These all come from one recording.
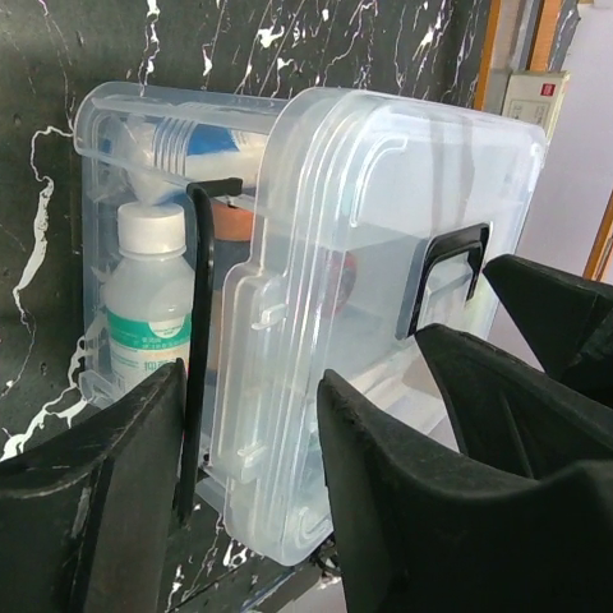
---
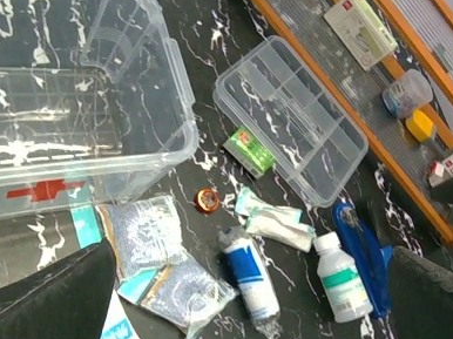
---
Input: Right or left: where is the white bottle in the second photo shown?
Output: right
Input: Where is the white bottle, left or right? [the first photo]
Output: left
